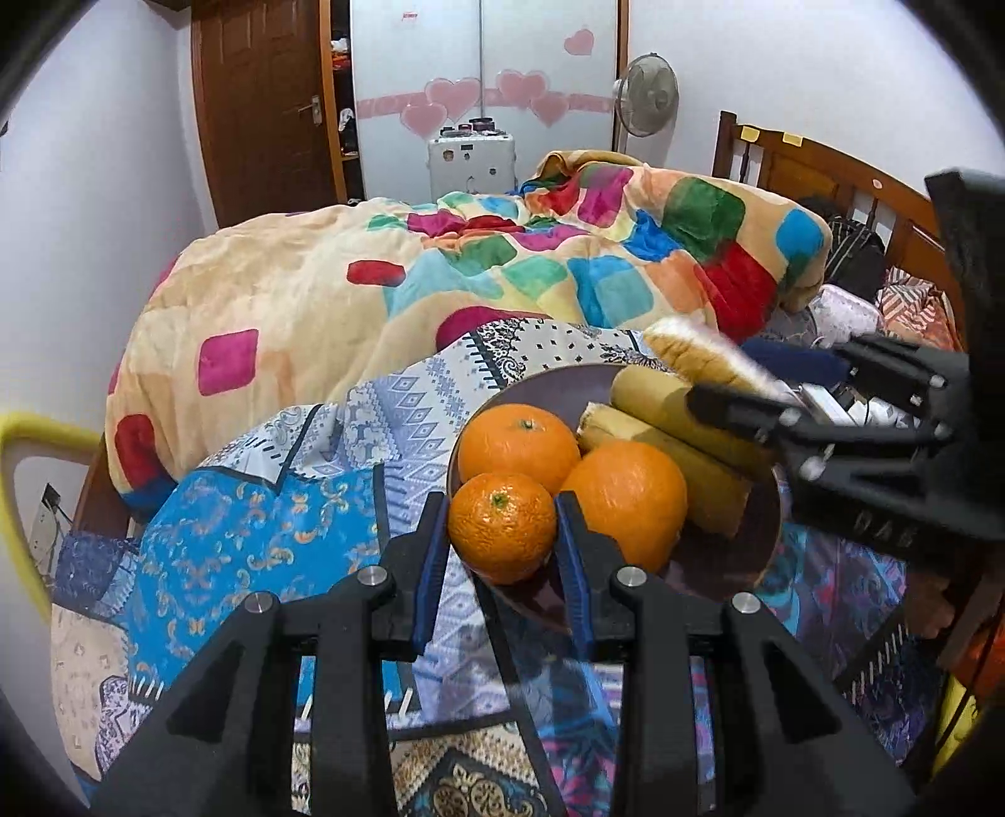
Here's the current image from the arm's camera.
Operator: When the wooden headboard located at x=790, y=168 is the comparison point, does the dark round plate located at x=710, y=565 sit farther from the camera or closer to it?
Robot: closer
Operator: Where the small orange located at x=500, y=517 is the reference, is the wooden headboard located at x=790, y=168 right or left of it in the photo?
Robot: right
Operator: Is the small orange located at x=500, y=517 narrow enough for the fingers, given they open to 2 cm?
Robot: no
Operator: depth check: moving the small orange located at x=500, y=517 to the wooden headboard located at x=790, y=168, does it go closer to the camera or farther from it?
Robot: farther
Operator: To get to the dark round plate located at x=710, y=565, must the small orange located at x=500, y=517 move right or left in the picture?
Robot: right
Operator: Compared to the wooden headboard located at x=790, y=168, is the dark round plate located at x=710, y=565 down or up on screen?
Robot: down
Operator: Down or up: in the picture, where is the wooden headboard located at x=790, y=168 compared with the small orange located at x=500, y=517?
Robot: up
